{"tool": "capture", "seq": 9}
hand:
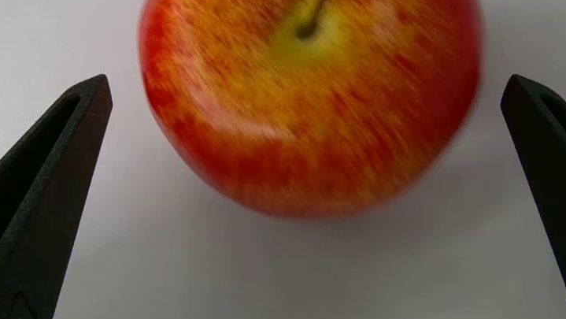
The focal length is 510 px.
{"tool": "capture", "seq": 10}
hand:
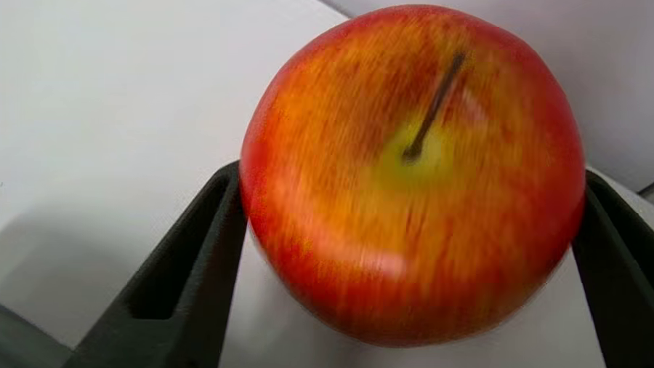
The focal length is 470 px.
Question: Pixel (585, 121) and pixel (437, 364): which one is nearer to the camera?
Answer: pixel (437, 364)

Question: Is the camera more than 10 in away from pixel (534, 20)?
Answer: No.

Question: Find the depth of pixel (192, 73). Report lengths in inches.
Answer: 7.5

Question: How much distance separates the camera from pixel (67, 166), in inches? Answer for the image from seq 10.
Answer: 6.7

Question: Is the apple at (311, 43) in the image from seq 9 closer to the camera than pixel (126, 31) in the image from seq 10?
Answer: Yes.

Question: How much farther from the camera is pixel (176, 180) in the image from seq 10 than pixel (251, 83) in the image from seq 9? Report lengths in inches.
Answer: 2.3

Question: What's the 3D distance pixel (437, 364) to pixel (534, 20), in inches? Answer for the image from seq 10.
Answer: 4.9

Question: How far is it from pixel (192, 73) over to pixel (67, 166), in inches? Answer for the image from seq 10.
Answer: 2.2

